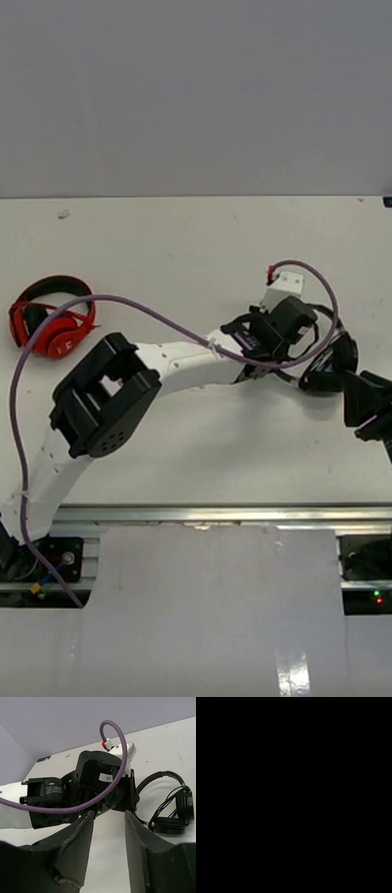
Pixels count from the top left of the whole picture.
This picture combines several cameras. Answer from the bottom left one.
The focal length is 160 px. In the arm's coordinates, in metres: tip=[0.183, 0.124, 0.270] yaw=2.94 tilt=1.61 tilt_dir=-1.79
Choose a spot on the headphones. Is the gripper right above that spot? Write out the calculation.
Headphones: at (176, 807)
Where the gripper would land: (164, 881)
Gap right in the picture ≈ 0.066 m
Gap up in the picture ≈ 0.134 m
Picture right, in the arm's axes = (cos(yaw), sin(yaw)) = (cos(2.94), sin(2.94)) = (-0.980, 0.200)
Picture up, in the arm's axes = (-sin(yaw), cos(yaw)) = (-0.200, -0.980)
Move = gap right · picture right + gap up · picture up = 0.066 · (-0.980, 0.200) + 0.134 · (-0.200, -0.980) = (-0.091, -0.118) m
Target = tip + move = (0.183, 0.124) + (-0.091, -0.118) = (0.092, 0.006) m
Distance to move = √((-0.091)² + (-0.118)²) = 0.149 m
Lined up (within 0.02 m)? 0.149 ≥ 0.02, so no
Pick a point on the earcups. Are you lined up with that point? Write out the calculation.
Earcups: at (185, 805)
Where the gripper would land: (164, 881)
Gap right in the picture ≈ 0.084 m
Gap up in the picture ≈ 0.129 m
Picture right, in the arm's axes = (cos(yaw), sin(yaw)) = (cos(2.94), sin(2.94)) = (-0.980, 0.200)
Picture up, in the arm's axes = (-sin(yaw), cos(yaw)) = (-0.200, -0.980)
Move = gap right · picture right + gap up · picture up = 0.084 · (-0.980, 0.200) + 0.129 · (-0.200, -0.980) = (-0.108, -0.110) m
Target = tip + move = (0.183, 0.124) + (-0.108, -0.110) = (0.075, 0.014) m
Distance to move = √((-0.108)² + (-0.110)²) = 0.154 m
Lined up (within 0.02 m)? 0.154 ≥ 0.02, so no
